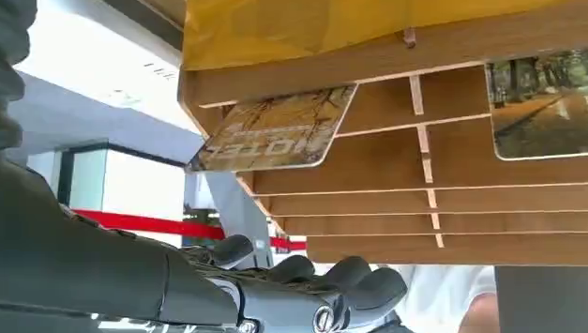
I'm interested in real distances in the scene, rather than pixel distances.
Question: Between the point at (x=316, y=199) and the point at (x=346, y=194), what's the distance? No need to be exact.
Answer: Roughly 2cm

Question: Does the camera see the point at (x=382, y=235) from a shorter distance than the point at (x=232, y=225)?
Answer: Yes

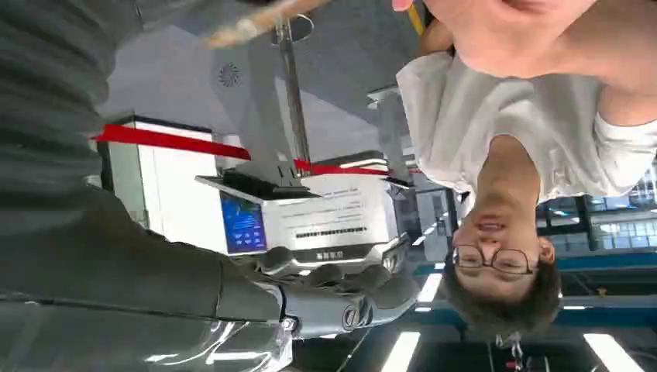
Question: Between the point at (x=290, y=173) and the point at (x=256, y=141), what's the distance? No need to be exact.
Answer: Roughly 17cm

